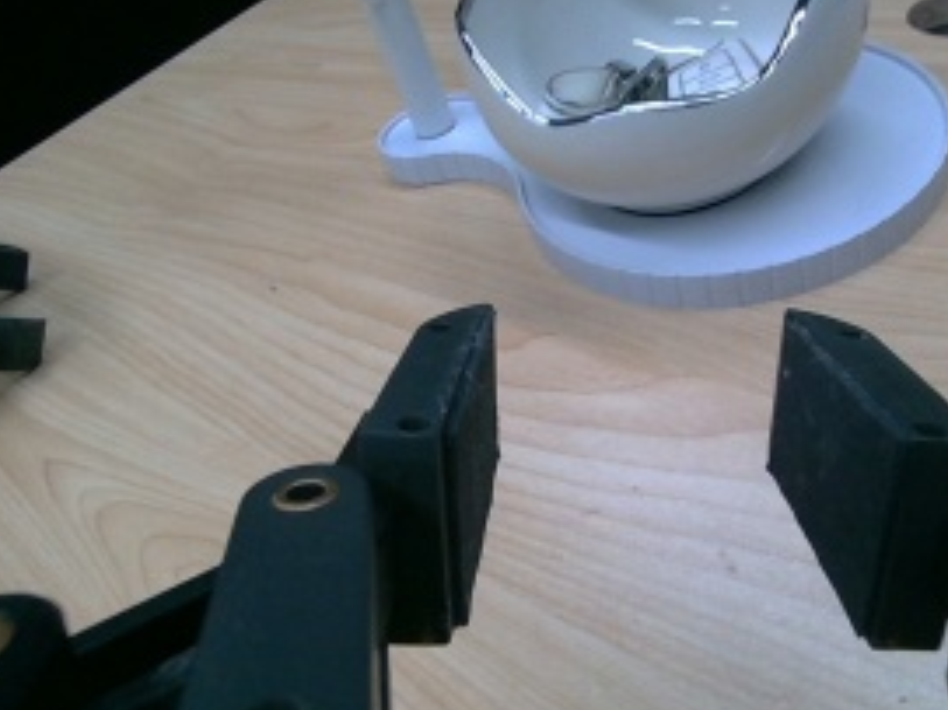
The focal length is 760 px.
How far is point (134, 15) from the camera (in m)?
0.68
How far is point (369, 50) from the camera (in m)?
0.50
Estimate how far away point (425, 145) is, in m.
0.36
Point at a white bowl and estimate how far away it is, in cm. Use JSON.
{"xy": [662, 36], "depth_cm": 31.1}
